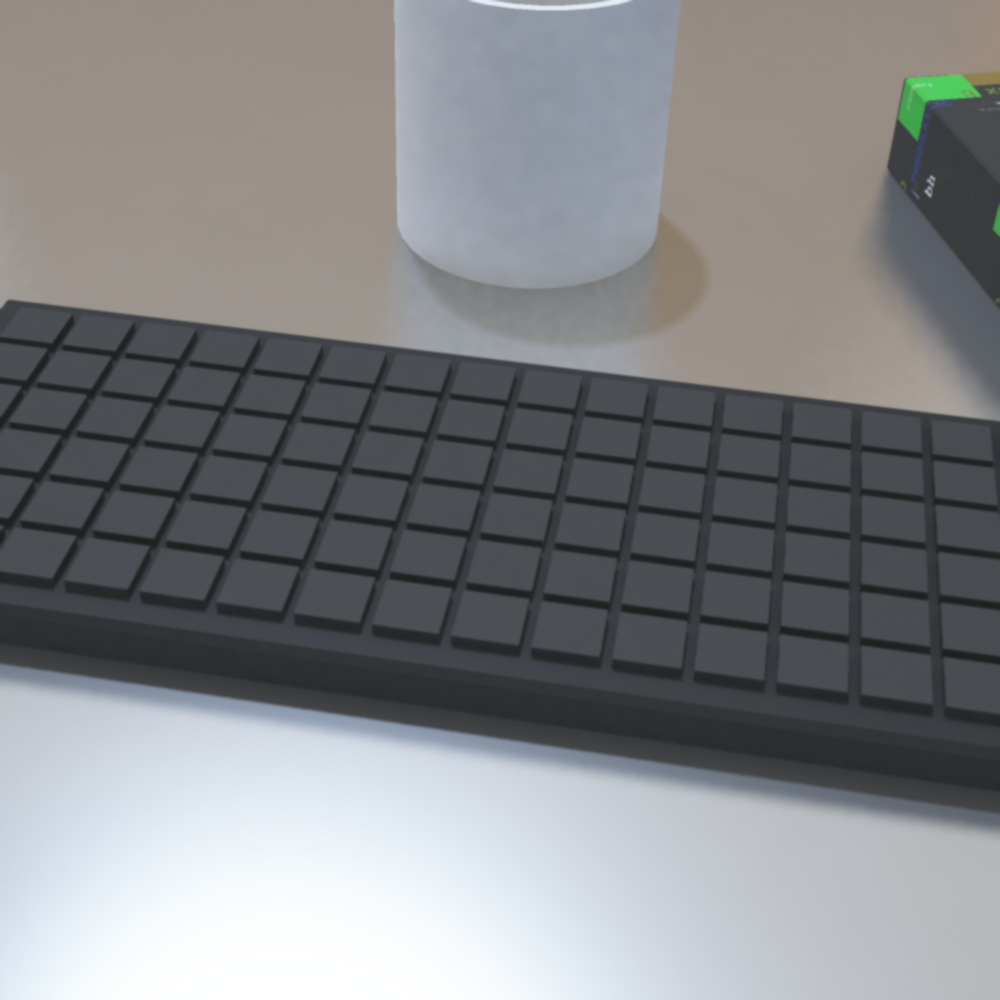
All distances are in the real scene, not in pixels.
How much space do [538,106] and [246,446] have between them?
0.467 ft

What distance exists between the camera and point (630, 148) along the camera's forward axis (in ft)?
1.68

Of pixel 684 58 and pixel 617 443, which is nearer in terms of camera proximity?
pixel 617 443

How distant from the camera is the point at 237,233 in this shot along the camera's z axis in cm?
55.3

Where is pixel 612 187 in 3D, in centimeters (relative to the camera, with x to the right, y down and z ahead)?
(3.6, -9.9, 51.7)

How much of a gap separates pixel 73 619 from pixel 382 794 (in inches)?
3.42

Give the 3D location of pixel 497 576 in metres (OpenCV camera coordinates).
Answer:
(-0.001, 0.019, 0.398)

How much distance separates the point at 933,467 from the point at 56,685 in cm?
23.3

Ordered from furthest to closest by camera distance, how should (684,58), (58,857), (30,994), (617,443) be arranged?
1. (684,58)
2. (617,443)
3. (58,857)
4. (30,994)

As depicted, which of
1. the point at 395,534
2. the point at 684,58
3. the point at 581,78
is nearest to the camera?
the point at 395,534

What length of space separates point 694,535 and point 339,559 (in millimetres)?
89

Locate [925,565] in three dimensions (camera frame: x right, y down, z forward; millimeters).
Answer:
(106, 16, 405)

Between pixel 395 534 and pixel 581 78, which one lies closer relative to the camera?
pixel 395 534

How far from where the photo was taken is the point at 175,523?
1.343ft

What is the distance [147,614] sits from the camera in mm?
388

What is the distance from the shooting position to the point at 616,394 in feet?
1.50

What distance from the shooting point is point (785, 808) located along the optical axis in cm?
36.6

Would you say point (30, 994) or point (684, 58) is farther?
point (684, 58)

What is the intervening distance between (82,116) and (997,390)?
35.0 centimetres

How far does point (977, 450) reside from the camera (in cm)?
44.2

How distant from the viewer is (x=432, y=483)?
42.8 centimetres

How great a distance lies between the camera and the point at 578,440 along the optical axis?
441mm

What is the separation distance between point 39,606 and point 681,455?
6.69 inches
